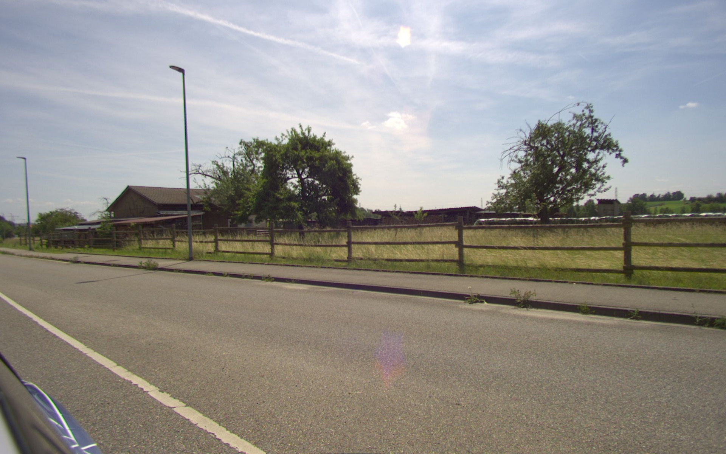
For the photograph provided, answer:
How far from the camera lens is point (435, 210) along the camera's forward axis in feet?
117

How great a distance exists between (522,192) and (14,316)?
2341 centimetres

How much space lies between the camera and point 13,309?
7.54 m

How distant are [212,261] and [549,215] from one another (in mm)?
20645

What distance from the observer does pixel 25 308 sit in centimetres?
774

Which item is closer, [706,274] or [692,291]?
[692,291]

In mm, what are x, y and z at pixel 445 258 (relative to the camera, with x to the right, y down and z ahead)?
(2488, 910, 10639)

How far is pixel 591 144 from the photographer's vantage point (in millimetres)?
23067

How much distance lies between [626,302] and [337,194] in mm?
21992

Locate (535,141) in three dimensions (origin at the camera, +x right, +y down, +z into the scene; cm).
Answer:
(1188, -548, 2522)

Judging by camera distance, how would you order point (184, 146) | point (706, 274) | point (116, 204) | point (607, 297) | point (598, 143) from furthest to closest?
point (116, 204)
point (598, 143)
point (184, 146)
point (706, 274)
point (607, 297)

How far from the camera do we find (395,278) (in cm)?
988

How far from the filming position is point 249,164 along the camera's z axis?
1374 inches

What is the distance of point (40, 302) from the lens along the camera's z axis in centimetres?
829

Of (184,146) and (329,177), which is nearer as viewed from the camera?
(184,146)

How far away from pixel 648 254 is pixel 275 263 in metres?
11.0

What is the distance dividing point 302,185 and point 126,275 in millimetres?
14119

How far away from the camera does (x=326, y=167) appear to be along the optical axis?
2451 cm

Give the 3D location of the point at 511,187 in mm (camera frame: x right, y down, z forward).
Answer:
(11184, -2739, 27423)

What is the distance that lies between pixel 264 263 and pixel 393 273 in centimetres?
559

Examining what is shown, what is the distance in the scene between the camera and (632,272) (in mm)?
8243

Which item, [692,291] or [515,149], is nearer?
[692,291]

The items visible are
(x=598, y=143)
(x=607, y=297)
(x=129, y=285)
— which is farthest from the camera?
(x=598, y=143)
